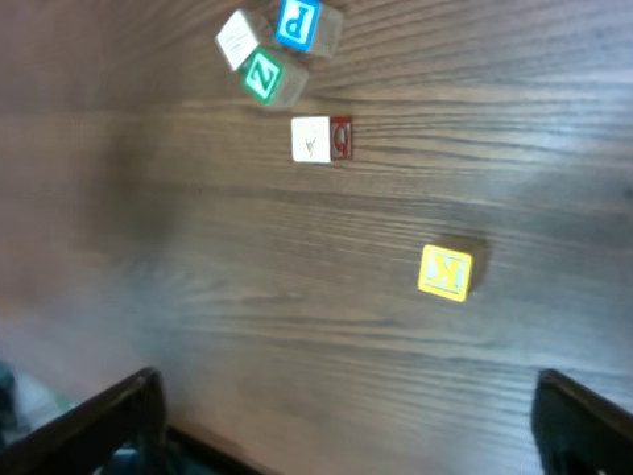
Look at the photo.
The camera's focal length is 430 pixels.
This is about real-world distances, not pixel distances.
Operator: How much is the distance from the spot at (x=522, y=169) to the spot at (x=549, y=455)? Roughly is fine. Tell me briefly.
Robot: Close to 0.19 m.
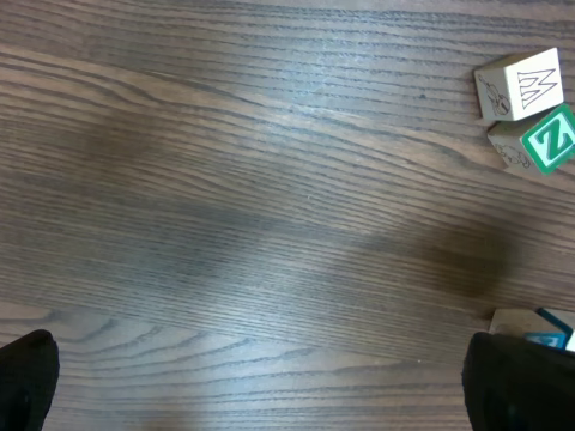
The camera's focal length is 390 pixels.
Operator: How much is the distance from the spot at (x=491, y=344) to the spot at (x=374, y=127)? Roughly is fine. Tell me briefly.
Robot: Close to 0.18 m.
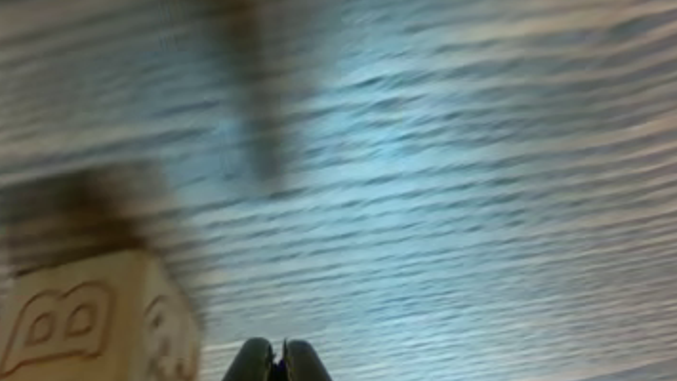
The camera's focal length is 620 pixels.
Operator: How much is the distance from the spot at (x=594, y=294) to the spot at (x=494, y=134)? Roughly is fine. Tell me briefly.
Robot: Close to 0.05 m.
